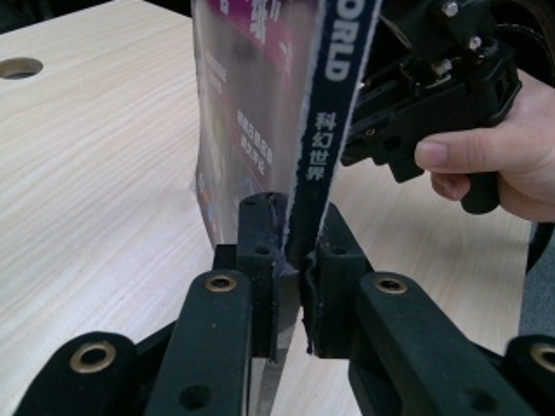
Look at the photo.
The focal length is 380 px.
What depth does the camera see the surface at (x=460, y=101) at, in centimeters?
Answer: 20.1 centimeters
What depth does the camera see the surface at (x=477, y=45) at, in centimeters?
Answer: 19.2 centimeters
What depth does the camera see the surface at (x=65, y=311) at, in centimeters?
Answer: 22.0 centimeters
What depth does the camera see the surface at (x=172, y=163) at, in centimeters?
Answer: 32.4 centimeters
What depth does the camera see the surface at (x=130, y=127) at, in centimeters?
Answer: 34.9 centimeters
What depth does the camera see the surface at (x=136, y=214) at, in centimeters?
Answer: 27.9 centimeters
